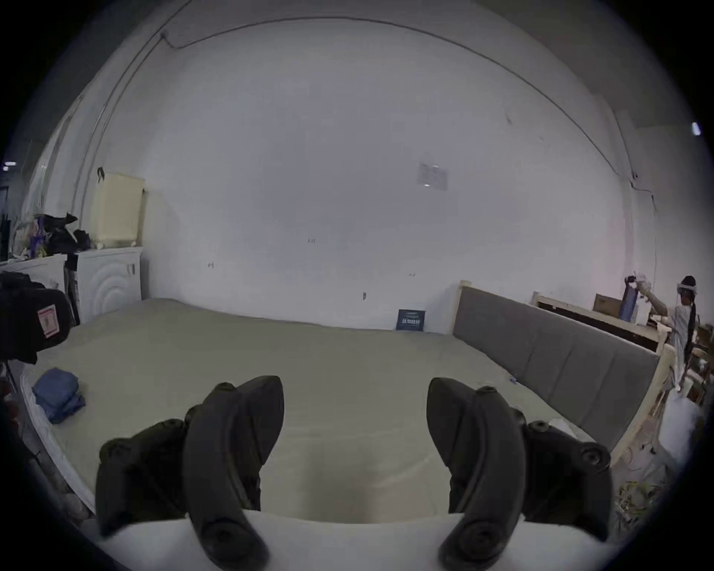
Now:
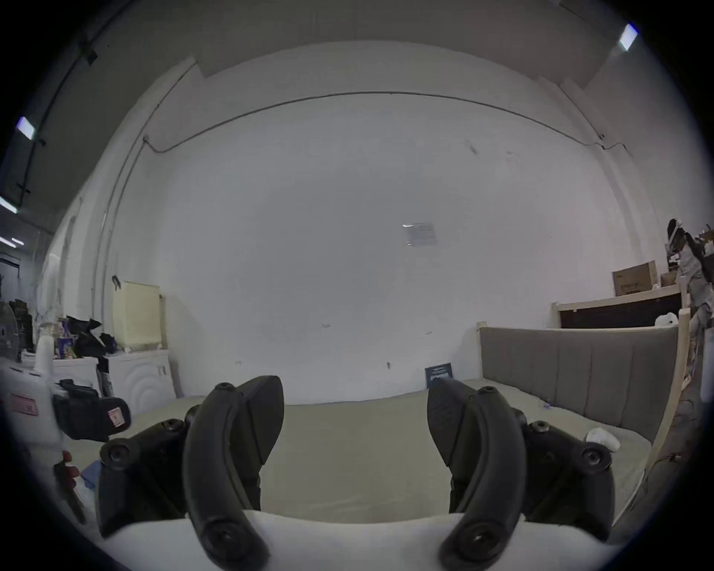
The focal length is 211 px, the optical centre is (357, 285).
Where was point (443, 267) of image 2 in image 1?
[444, 217]
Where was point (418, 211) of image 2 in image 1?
[435, 154]
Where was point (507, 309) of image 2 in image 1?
[493, 279]
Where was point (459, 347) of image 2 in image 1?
[437, 299]
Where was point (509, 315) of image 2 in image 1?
[492, 285]
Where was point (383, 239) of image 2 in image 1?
[392, 170]
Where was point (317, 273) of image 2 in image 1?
[315, 185]
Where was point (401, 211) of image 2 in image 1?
[418, 149]
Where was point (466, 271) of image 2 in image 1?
[465, 228]
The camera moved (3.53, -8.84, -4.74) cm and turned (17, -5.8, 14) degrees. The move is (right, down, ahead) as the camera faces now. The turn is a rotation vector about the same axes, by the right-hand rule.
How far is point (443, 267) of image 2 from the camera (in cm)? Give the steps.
Match in image 1: (444, 217)
Lens distortion: too large to triangulate
Estimated depth ≈ 129.4 cm
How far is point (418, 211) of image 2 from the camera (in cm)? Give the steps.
Match in image 1: (435, 154)
Lens distortion: too large to triangulate
Estimated depth ≈ 136.0 cm
